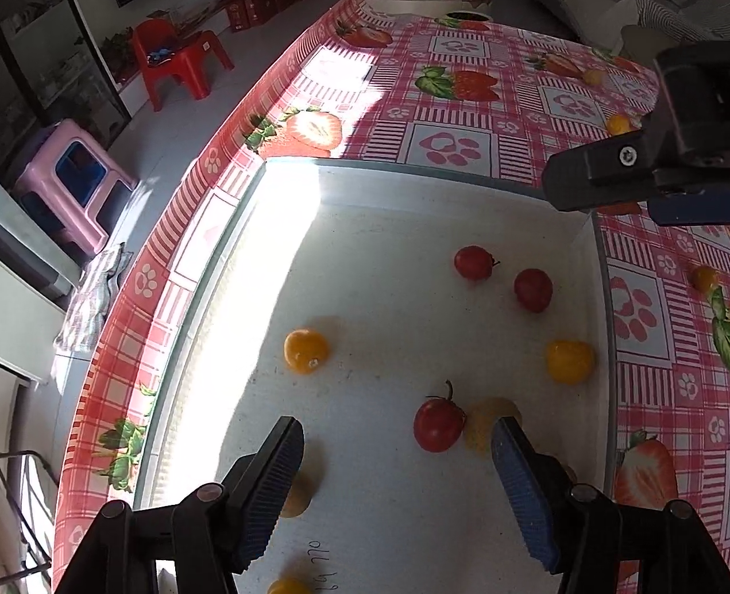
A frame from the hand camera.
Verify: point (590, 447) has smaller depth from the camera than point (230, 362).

Yes.

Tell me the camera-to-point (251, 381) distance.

Approximately 17.5 cm.

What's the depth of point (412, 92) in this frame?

Approximately 30.6 cm.

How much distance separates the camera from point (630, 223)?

Approximately 20.9 cm.

